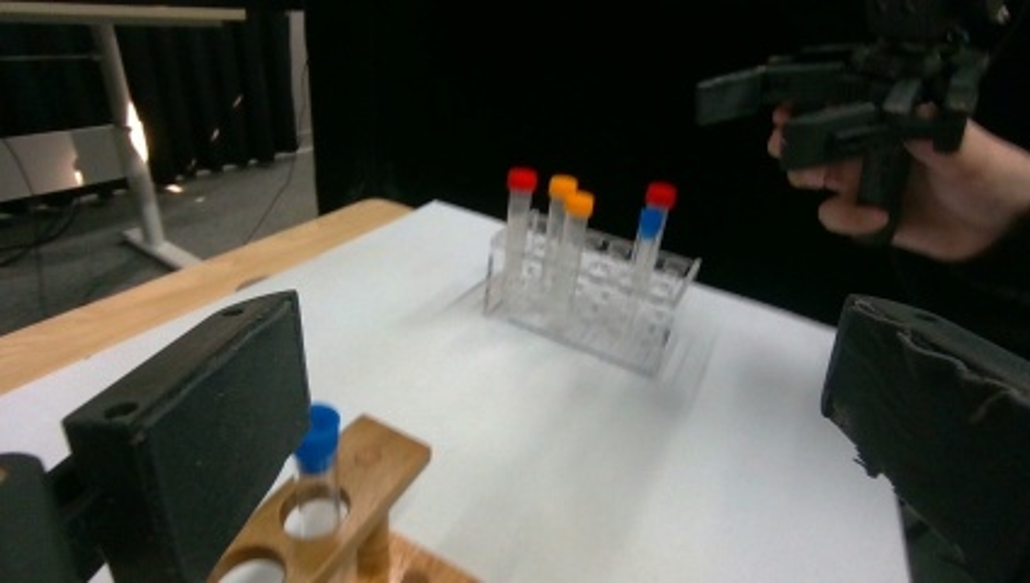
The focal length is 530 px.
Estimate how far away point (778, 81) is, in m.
0.31
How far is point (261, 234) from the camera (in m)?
1.85
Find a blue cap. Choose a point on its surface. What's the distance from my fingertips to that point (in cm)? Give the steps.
Where the fingertips would meet: pixel (563, 323), depth ~ 11.2 cm
Blue cap: pixel (317, 450), depth ~ 16.4 cm
Forward = object depth - fingertip depth = 16.4 - 11.2 = 5.2 cm
Right of the fingertips ~ -7.2 cm
Down from the fingertips ~ 4.3 cm
Distance = sqrt(forward**2 + right**2 + down**2) = sqrt(5.2**2 + (-7.2)**2 + 4.3**2) = 9.9 cm
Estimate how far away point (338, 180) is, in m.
1.55
